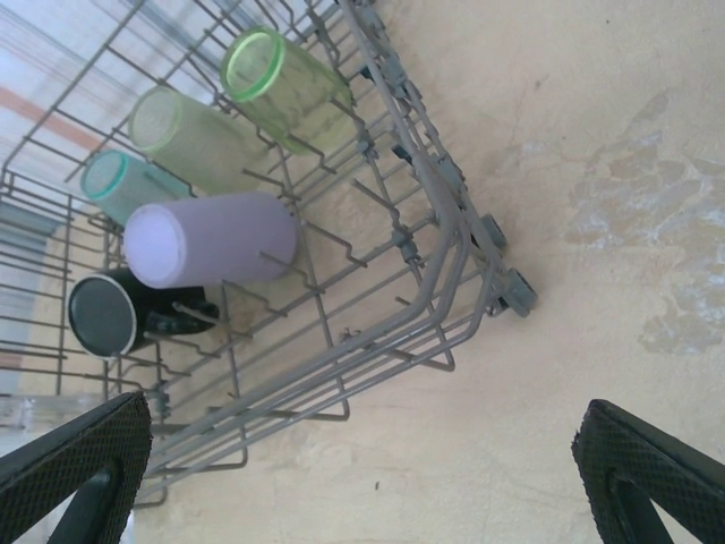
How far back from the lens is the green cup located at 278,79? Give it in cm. 34.5 cm
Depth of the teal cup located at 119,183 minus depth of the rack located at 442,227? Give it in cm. 23.2 cm
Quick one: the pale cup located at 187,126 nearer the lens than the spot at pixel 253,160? yes
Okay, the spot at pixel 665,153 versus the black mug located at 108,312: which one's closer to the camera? the spot at pixel 665,153
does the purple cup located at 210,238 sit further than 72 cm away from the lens no
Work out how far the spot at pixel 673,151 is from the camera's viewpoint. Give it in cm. 28.3 cm
